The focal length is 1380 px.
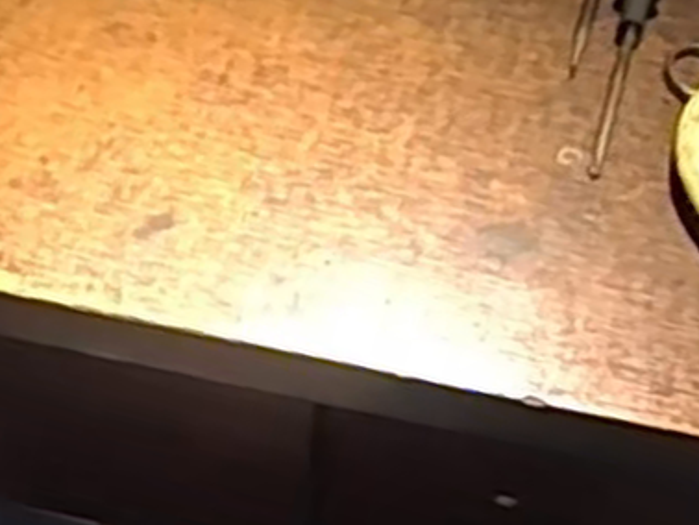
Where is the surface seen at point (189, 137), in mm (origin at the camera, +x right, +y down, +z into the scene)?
(-52, -41, 450)

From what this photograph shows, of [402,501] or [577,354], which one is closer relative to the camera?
[577,354]

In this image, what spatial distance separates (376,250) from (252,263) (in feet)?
0.128

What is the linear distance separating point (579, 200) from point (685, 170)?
3.6cm

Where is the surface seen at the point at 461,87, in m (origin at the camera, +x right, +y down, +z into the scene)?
(0.039, -0.061, 0.479)

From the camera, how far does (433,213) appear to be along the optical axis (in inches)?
17.31

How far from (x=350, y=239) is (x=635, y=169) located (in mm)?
105

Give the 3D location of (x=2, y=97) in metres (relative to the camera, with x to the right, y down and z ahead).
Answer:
(-0.115, -0.055, 0.453)

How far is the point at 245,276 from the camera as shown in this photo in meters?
0.415

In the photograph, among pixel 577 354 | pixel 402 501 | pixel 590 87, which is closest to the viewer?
pixel 577 354

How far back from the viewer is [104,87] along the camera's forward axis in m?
0.461

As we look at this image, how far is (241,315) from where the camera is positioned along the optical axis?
408 millimetres

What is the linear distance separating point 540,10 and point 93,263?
199mm

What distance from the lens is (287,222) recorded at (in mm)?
431

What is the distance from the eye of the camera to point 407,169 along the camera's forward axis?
1.481 feet

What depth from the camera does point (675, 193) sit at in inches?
17.92

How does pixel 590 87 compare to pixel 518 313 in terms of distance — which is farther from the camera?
pixel 590 87

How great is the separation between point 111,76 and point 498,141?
13.2 centimetres

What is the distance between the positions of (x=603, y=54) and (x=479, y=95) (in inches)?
2.11

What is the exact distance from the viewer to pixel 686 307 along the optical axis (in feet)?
1.403

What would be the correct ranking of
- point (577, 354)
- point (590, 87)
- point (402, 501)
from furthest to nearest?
point (402, 501) > point (590, 87) > point (577, 354)

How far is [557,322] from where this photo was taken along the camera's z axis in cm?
41.6
